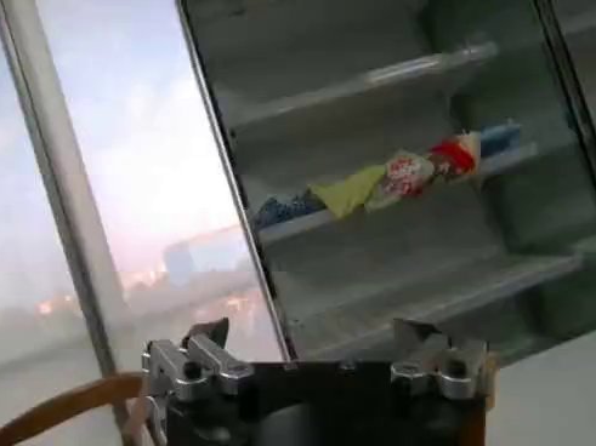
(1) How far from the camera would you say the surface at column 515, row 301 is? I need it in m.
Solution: 1.51
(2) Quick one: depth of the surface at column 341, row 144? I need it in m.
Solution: 1.53
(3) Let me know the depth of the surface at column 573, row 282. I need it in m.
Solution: 1.30
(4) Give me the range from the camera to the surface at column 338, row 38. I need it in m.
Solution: 1.56
